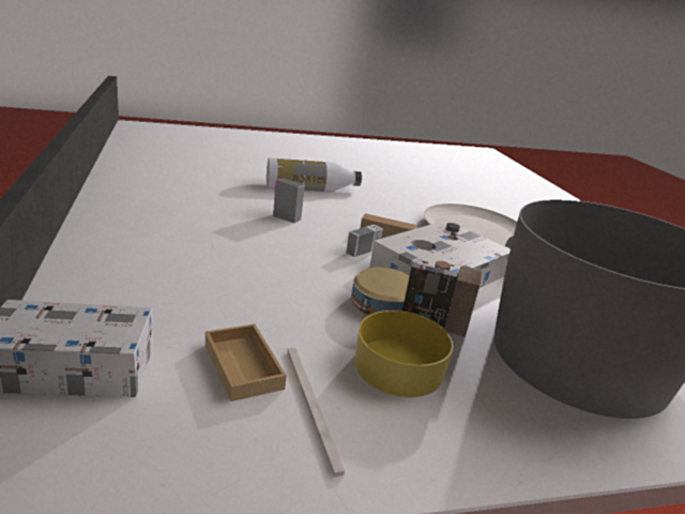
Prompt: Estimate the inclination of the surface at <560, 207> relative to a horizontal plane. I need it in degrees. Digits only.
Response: 89

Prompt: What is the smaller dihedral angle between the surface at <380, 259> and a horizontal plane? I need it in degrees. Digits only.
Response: 90

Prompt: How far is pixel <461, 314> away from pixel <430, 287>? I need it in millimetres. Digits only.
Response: 66

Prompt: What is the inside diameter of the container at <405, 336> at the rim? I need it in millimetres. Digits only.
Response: 97

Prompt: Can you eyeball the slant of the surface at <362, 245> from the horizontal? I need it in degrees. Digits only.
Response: 90

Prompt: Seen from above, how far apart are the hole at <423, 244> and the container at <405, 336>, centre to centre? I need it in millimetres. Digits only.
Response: 249

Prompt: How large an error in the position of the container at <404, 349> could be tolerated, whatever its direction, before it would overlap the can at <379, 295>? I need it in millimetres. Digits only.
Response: 37

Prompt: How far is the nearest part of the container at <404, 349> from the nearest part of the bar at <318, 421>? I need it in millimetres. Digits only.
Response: 57

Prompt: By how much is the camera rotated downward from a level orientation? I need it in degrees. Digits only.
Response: 26

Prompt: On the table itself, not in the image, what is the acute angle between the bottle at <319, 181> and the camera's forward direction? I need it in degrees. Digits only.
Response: 74

